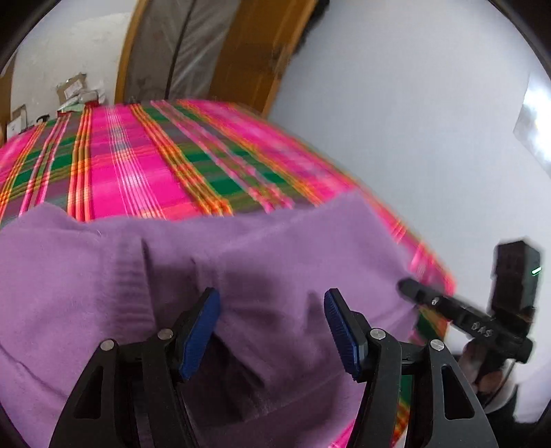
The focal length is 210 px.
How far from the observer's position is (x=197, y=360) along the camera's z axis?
76 millimetres

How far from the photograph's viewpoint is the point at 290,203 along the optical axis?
254 millimetres

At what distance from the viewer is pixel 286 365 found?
11.1 centimetres

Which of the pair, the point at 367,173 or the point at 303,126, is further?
the point at 303,126

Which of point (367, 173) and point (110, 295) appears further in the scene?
point (367, 173)

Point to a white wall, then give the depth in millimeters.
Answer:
(413, 120), 672 millimeters

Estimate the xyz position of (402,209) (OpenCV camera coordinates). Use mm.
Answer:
(576, -127, 833)

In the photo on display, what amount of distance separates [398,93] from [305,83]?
0.557m

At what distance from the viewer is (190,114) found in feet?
1.316

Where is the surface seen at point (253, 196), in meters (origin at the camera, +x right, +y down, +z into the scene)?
(-0.024, -0.047, 0.240)

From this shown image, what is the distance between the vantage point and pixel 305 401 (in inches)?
3.95

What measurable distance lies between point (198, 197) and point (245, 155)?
0.461 feet

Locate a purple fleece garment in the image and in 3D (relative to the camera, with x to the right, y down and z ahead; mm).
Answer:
[103,275], at (-94, 21, 88)

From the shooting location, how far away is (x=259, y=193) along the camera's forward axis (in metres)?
0.247

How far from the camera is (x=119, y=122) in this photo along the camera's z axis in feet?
0.941

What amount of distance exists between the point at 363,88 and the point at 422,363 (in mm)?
1118

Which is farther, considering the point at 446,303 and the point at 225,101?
the point at 225,101

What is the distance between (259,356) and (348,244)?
0.140 meters

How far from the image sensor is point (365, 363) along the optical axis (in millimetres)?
67
